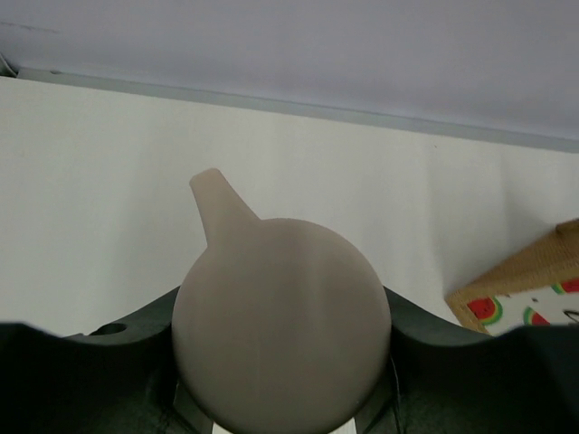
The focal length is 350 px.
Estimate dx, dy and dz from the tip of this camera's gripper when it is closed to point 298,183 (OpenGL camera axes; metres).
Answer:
(0.008, 0.052, -0.169)

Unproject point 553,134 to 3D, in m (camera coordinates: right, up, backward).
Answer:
(0.278, 0.091, -0.369)

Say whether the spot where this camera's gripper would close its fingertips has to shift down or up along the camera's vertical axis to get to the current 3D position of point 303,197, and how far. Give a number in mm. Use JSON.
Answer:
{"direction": "up", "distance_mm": 39}

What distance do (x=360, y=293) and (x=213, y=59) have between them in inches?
12.06

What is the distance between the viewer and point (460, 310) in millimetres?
286

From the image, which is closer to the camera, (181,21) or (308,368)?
(308,368)

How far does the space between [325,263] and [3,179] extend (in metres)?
0.334

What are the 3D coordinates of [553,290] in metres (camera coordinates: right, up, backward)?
(0.172, -0.046, -0.229)

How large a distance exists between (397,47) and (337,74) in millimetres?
58

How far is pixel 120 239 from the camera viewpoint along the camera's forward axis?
28.7 cm

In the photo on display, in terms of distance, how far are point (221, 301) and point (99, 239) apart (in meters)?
0.253

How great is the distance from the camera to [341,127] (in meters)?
0.343

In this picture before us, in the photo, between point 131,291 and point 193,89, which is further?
point 193,89

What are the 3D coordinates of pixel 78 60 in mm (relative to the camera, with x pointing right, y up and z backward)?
(-205, 154, -336)

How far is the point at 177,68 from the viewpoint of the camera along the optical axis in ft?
1.103

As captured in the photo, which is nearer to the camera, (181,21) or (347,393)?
(347,393)

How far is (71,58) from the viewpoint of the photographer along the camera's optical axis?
334 millimetres

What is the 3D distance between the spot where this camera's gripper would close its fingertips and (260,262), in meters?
0.072

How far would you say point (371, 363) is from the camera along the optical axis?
73 mm

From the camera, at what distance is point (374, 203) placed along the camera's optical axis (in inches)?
12.52

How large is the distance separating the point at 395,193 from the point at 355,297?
262mm

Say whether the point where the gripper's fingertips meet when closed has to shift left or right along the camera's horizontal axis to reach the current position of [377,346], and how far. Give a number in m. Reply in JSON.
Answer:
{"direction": "right", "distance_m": 0.020}

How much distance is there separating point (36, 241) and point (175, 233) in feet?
0.360

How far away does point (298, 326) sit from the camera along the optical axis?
0.240ft

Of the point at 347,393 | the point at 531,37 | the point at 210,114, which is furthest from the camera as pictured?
the point at 210,114

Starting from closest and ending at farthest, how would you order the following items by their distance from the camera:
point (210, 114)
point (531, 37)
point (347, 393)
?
point (347, 393) → point (531, 37) → point (210, 114)

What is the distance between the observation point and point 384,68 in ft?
1.028
